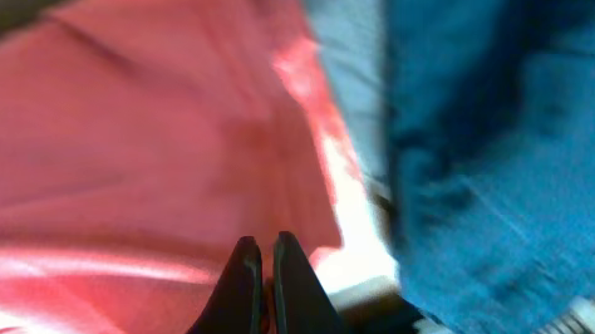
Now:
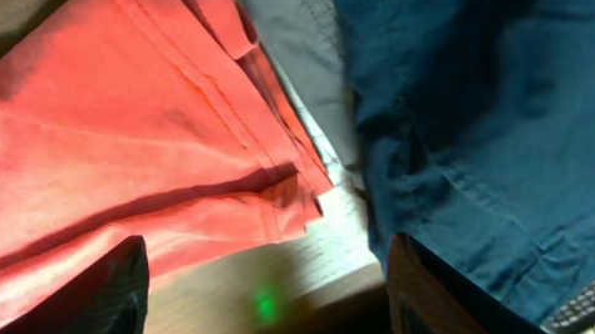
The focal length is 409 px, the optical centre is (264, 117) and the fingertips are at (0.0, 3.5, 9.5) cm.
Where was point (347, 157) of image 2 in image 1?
[377, 168]
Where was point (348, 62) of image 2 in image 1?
[390, 83]
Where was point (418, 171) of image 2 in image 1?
[443, 178]
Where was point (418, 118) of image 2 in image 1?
[448, 134]
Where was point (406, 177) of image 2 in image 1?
[431, 184]
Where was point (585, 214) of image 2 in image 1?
[582, 233]
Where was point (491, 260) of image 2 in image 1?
[492, 265]
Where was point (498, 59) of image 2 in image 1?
[521, 86]
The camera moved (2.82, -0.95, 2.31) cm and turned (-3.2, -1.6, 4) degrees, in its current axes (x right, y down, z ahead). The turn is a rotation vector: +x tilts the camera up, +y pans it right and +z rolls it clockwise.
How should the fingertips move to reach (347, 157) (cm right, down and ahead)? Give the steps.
Match in image 1: (377, 168)
Lens distortion: small
Without the rotation = (377, 168) rotated by (3.2, 1.6, -4) degrees = (391, 137)
Disparity in x = 391 - 347 = 44 px
Pixels from centre = 391 - 264 = 127 px
Depth = (focal length * move right - pixels from centre * move ahead) / disparity = (409 * 2.82 - 127 * 2.31) / 44 = (1153.38 - 293.37) / 44 = 860.01 / 44 = 19.5 cm
Right of the camera = (x - centre x) * depth / focal length = (347 - 264) * 19.5 / 409 = 4.0 cm
Down from the camera = (y - centre y) * depth / focal length = (157 - 117) * 19.5 / 409 = 1.9 cm
Offset = (right, down, depth) - fingertips = (4.0, 1.9, 19.5) - (0.0, 3.5, 9.5) = (4.0, -1.6, 10.0) cm
Between the fingers? no
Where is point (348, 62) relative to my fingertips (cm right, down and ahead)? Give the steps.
Match in image 1: (390, 83)
Lens distortion: small
Without the rotation = (390, 83) rotated by (3.2, 1.6, -4) degrees = (400, 50)
Disparity in x = 400 - 348 = 52 px
Pixels from centre = 400 - 264 = 136 px
Depth = (focal length * move right - pixels from centre * move ahead) / disparity = (409 * 2.82 - 136 * 2.31) / 52 = (1153.38 - 314.16) / 52 = 839.22 / 52 = 16.1 cm
Right of the camera = (x - centre x) * depth / focal length = (348 - 264) * 16.1 / 409 = 3.3 cm
Down from the camera = (y - centre y) * depth / focal length = (62 - 117) * 16.1 / 409 = -2.2 cm
Offset = (right, down, depth) - fingertips = (3.3, -2.2, 16.1) - (0.0, 3.5, 9.5) = (3.3, -5.7, 6.6) cm
Between the fingers? no
